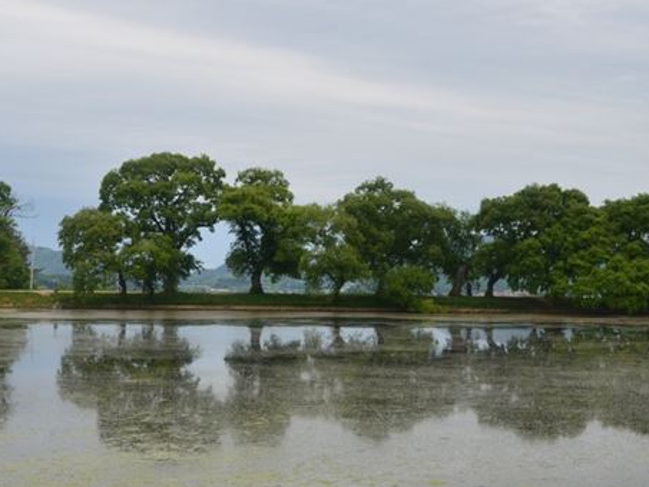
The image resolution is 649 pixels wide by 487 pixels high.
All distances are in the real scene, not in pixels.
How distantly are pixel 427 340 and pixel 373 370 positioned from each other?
1155 cm

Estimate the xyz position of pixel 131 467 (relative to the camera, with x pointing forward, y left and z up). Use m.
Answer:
(10.81, 2.47, -2.87)

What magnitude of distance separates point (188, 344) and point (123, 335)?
198 inches

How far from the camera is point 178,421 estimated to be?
1415 cm

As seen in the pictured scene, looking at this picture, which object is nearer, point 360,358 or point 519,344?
point 360,358

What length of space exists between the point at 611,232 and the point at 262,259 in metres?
26.2

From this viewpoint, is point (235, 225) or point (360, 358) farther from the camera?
point (235, 225)

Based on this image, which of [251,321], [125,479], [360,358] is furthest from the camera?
[251,321]

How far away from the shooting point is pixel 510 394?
59.5 ft

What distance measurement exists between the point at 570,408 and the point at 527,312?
151 feet

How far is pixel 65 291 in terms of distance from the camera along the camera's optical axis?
63.5 m

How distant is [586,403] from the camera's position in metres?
16.9

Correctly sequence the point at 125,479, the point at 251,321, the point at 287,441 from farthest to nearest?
the point at 251,321 → the point at 287,441 → the point at 125,479

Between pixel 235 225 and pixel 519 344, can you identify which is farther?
pixel 235 225

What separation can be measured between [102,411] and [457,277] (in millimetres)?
54686

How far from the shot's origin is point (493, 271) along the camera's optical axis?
64.3 metres

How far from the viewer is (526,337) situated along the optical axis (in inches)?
1427

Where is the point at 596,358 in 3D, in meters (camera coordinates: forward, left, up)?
(26.21, -8.48, -3.60)

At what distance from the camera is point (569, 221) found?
199 feet

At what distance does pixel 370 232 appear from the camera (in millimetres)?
64118

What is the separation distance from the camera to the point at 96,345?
28893 mm

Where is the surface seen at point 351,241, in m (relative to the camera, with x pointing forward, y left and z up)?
(61.22, -1.97, 0.15)

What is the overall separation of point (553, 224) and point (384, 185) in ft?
45.3
